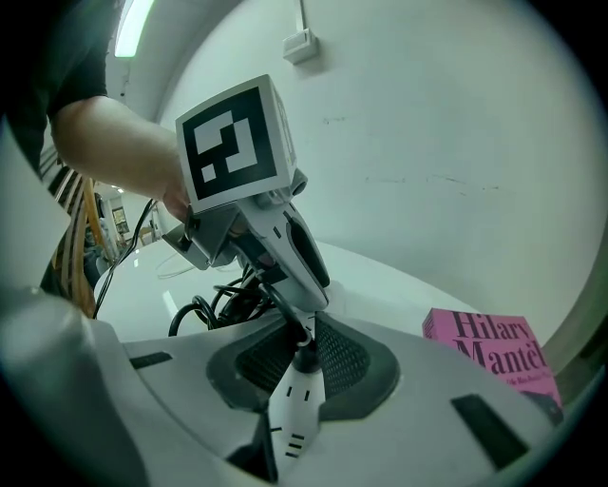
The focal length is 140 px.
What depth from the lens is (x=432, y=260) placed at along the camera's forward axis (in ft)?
0.890

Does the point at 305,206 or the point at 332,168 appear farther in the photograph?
the point at 305,206

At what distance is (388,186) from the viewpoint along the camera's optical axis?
0.280 m

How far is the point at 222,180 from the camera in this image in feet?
0.269

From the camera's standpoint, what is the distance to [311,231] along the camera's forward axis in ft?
1.406

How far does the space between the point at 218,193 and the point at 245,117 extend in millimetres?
52

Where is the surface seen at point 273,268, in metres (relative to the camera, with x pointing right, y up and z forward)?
(-0.028, -0.023, 0.124)

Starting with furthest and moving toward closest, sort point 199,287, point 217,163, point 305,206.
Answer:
point 305,206 → point 199,287 → point 217,163

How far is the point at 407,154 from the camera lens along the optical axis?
23.4 centimetres

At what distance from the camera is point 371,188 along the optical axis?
0.984 ft

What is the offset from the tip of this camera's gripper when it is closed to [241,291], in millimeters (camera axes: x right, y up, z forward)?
(-66, -3, 47)

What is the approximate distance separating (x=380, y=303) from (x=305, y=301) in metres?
0.121

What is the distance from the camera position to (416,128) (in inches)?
7.93

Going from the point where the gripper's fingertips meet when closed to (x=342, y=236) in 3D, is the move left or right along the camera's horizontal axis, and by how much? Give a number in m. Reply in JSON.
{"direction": "right", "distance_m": 0.109}

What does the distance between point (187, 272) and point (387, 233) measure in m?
0.481

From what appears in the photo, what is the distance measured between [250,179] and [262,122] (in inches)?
1.42

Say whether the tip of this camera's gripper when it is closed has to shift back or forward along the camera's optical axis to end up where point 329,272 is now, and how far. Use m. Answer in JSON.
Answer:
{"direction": "forward", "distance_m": 0.163}

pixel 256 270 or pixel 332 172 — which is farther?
pixel 332 172

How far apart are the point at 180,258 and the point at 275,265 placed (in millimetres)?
409

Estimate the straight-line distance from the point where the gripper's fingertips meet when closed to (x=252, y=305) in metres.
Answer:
0.078

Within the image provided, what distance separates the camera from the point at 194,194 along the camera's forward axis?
0.280 feet

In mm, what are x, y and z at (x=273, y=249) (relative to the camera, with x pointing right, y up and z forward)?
(-25, -6, 113)

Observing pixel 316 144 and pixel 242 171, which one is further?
pixel 316 144

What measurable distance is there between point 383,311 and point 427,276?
0.229 m

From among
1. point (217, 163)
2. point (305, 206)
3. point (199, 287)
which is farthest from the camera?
point (305, 206)

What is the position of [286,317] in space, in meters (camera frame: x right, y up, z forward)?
(-0.011, -0.045, 0.080)

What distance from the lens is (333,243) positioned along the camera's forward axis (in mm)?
402
